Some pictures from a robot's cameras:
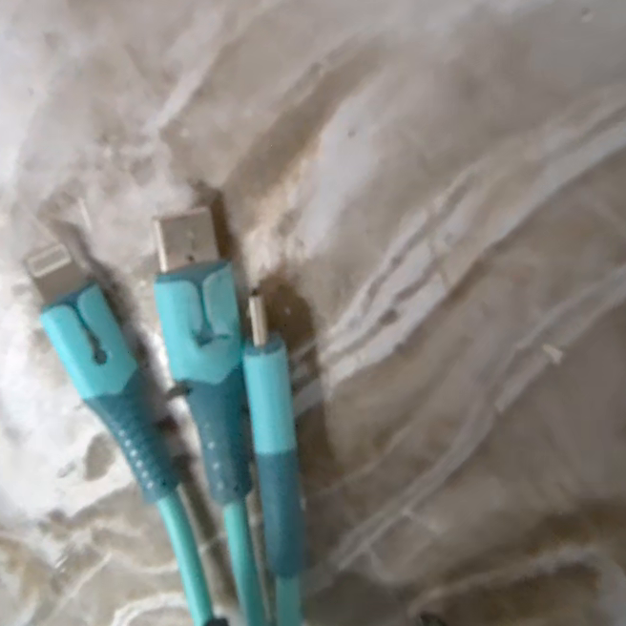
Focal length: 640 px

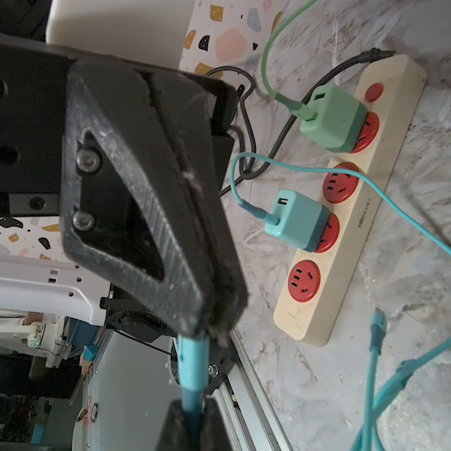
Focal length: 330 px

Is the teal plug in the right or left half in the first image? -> Left.
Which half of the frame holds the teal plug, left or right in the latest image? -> Right.
